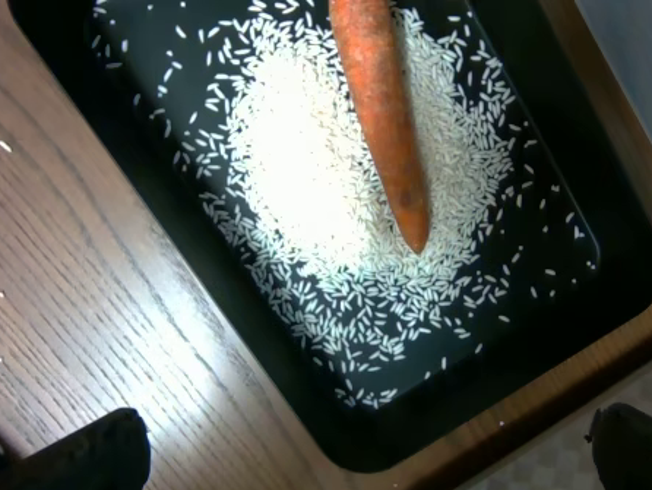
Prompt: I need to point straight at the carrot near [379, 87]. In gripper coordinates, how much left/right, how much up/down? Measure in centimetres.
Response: 1 right; 5 up

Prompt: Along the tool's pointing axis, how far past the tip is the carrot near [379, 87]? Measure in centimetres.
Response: 16

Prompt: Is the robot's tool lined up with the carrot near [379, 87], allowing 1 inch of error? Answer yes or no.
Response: No

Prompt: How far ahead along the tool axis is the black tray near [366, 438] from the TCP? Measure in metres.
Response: 0.11

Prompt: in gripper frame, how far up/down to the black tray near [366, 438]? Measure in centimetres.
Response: 12 down

